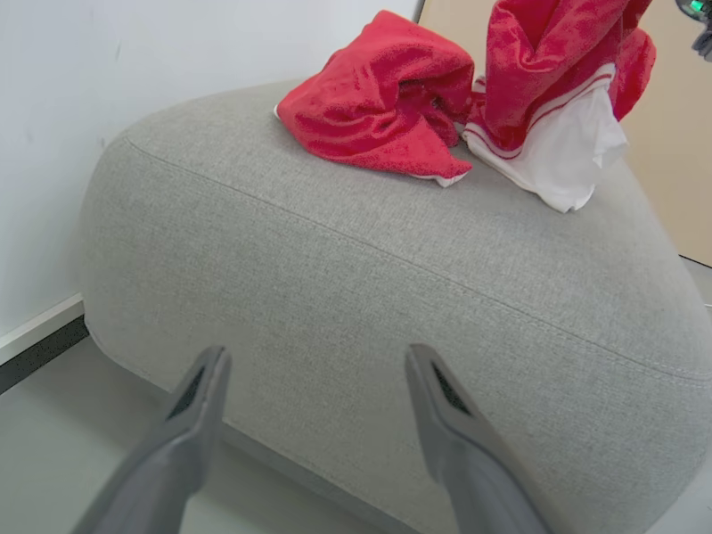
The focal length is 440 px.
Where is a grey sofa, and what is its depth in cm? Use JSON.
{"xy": [405, 277], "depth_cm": 30.7}
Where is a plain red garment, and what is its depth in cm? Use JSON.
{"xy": [383, 94], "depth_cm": 34.0}
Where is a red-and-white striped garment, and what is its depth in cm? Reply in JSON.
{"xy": [539, 64], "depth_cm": 30.7}
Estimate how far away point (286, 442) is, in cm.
40.4
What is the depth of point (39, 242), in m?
0.495
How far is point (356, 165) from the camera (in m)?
0.350
